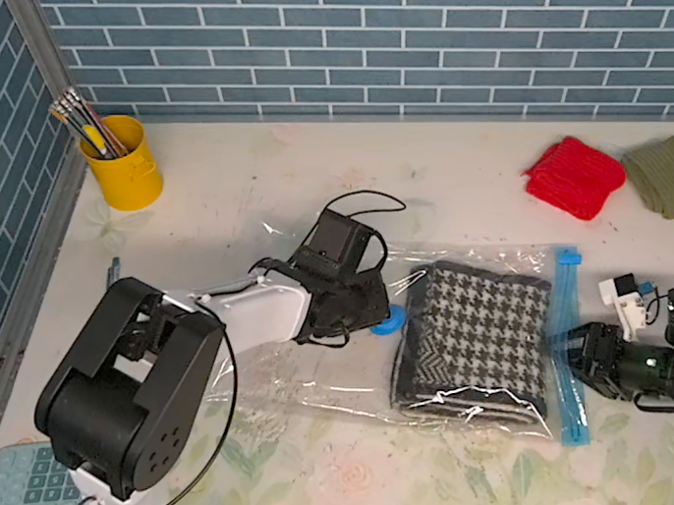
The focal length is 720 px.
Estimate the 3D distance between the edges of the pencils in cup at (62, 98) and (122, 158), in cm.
11.6
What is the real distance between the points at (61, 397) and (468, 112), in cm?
87.8
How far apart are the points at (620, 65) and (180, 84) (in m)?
0.732
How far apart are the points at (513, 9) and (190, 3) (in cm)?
48.8
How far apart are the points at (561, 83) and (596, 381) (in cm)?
54.0
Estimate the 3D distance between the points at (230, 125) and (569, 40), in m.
0.581
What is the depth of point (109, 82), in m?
1.208
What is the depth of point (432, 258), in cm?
102.8
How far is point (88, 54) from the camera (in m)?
1.165
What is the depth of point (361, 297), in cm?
87.0
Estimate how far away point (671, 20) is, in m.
1.114
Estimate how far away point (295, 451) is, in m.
0.878
